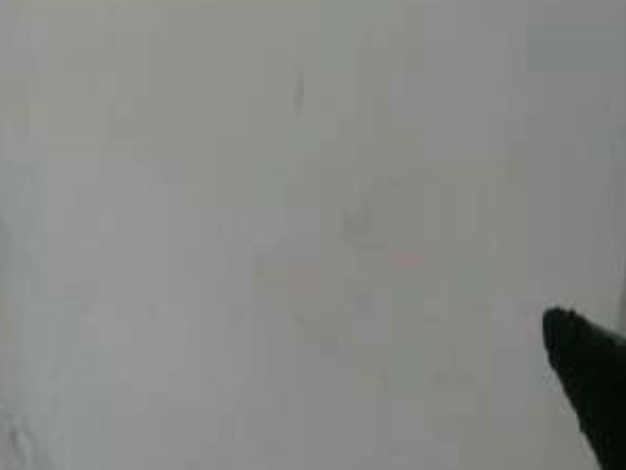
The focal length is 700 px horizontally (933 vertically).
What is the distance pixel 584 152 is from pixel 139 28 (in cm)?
31.8

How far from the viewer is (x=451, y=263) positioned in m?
0.513

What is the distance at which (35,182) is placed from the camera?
0.456 m

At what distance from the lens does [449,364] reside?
509 millimetres

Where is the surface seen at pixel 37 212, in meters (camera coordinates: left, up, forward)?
(0.189, 0.013, 0.455)

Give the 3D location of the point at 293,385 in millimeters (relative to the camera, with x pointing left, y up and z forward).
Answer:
(15, -78, 485)

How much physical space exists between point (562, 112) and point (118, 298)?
0.326m

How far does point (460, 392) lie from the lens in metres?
0.509

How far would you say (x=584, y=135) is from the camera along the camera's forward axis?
1.766 feet

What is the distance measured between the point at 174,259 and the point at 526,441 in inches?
10.45

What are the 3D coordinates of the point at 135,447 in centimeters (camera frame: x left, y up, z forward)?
(12.2, -10.9, 46.0)

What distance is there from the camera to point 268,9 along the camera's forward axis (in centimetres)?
49.6

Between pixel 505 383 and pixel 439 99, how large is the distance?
0.156 m

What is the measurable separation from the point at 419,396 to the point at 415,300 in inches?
1.98

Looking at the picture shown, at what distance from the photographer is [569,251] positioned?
531mm

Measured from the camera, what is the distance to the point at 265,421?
0.479 m

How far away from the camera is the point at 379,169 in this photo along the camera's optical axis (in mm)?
506

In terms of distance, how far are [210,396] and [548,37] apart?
0.992 ft
